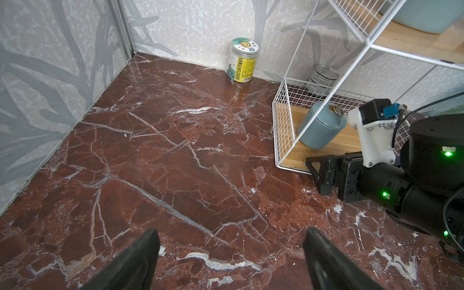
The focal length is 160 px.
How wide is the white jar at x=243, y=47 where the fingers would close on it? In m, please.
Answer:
Around 0.075m, I'd say.
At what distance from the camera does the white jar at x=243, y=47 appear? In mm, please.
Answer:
440mm, roughly.
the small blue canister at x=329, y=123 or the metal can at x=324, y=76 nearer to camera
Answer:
The small blue canister is nearer.
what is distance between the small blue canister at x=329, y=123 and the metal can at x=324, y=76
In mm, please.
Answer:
Best guess: 240mm.
